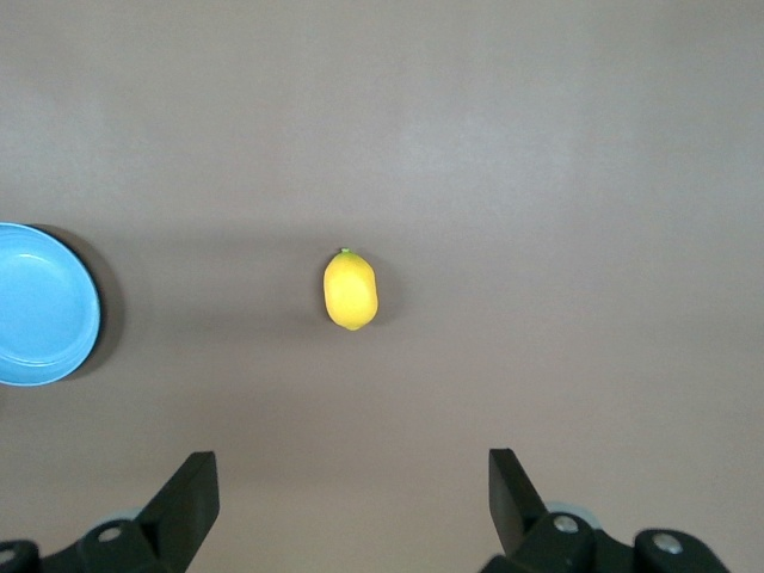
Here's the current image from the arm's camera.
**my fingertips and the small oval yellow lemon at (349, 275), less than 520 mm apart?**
Yes.

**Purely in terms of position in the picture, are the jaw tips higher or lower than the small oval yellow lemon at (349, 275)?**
Lower.

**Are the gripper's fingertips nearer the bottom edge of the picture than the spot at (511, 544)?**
No.

